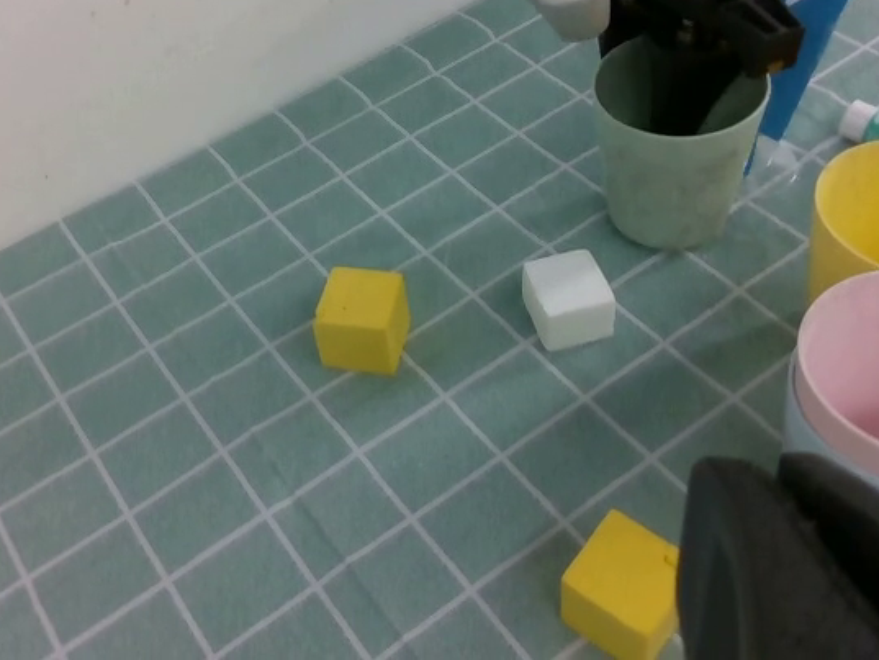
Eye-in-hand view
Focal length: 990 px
Depth estimate for the white cube at (568, 298), please. Answer in centimetres. Just the number.
Answer: 45.5
the white cube at (568, 298) how wide
Answer in centimetres. Just the number.
Answer: 3.8
distance from camera to the pink cup at (848, 348), in centimetres? Just the number.
Answer: 35.7
distance from camera to the yellow cube at (362, 325), in centimetres? Just the number.
Answer: 45.6
